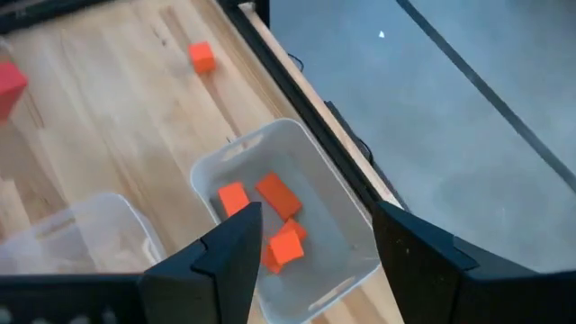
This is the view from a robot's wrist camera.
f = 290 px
**Question:** Using depth, how far is pixel (16, 244) from pixel (148, 250)? Answer in cm. Just the number.
**Answer:** 14.7

**Question:** Is pixel (166, 253) nearer than 70cm to the camera or not? Return a boolean.
**Answer:** true

**Question:** At what distance from the camera does pixel (141, 225) appear? Answer in cm. Just the number.
**Answer:** 35.8

**Question:** What's the z-distance of pixel (16, 244) from the camera? Answer in cm. Just the number.
**Answer:** 33.4

**Question:** Answer this for the image: pixel (148, 250) closer to the camera than pixel (484, 149)? Return a boolean.
**Answer:** true

**Question:** depth check: pixel (69, 182) beyond pixel (217, 299)? Return a boolean.
**Answer:** true

**Question:** Distance from pixel (217, 299) to pixel (141, 225)? Answer in cm. Just the number.
**Answer:** 34.6

**Question:** Work out how far pixel (69, 182) is from pixel (484, 149). Answer in cm. Just the number.
**Answer:** 167.9

